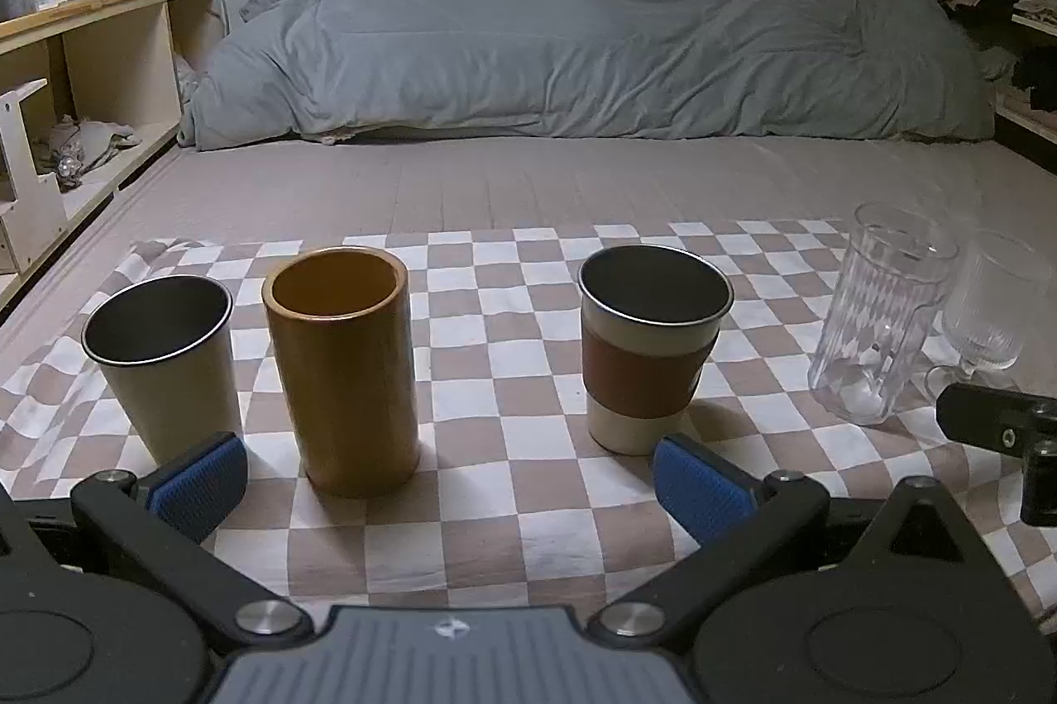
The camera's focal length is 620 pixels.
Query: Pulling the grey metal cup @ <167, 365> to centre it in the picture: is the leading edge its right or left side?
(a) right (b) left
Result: a
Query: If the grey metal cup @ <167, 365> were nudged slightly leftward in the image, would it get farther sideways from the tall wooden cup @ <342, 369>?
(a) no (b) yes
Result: b
